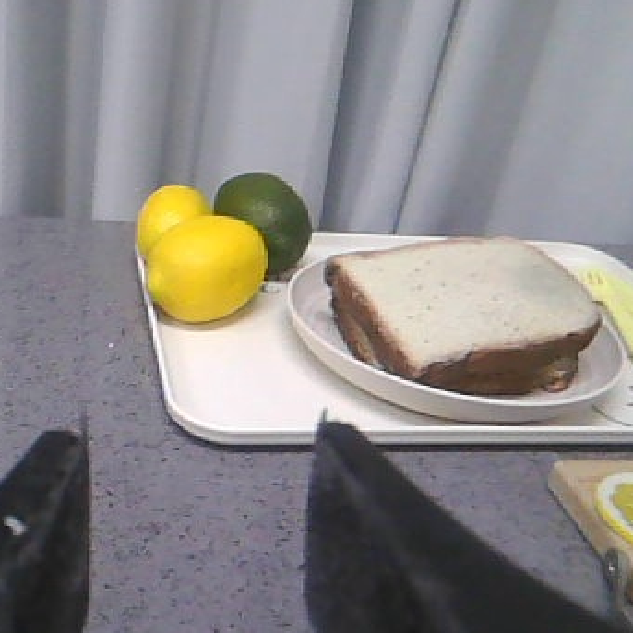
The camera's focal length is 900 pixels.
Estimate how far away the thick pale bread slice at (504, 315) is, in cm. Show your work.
Actual size ≈ 14.8 cm
Opposite edges: (334, 315), (598, 315)
Apparent size = 598 - 334 = 264 px
Distance from the camera = focal length * actual size / apparent size = 900 * 14.8 / 264 = 50.5 cm
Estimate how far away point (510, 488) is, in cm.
44.9
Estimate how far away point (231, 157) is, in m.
0.71
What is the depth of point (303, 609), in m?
0.36
